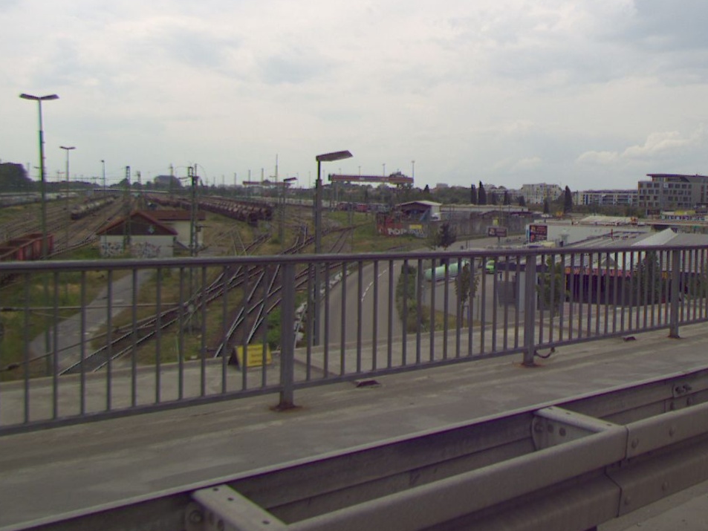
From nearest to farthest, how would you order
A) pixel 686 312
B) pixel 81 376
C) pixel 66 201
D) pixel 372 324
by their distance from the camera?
pixel 686 312, pixel 81 376, pixel 372 324, pixel 66 201

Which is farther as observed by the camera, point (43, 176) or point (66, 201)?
point (66, 201)

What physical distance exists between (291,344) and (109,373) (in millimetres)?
10074

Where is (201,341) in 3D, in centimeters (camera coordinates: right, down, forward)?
(-932, 451, 4909)

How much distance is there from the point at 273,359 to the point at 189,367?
15.3 ft

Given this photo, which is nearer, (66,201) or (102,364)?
(102,364)

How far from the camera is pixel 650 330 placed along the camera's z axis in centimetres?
790

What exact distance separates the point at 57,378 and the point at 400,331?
2161 centimetres

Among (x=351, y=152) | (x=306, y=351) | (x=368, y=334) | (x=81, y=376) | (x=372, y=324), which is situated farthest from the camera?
(x=372, y=324)

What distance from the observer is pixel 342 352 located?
45.6 meters

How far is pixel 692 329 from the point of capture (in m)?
8.00

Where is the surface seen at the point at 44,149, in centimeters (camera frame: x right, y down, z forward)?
(-1013, -378, 2638)

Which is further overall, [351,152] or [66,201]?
[66,201]

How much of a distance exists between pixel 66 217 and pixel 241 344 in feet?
74.6

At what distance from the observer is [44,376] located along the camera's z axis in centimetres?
4160

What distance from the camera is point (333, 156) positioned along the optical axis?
55.6 feet

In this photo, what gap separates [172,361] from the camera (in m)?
43.7

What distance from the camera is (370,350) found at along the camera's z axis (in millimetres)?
46266

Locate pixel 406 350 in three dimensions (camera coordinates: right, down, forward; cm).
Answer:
(340, 507, 4658)

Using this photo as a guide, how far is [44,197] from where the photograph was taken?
26370mm

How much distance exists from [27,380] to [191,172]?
17.4 m

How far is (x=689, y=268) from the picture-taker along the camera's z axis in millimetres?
7804

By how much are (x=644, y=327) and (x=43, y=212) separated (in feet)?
76.3
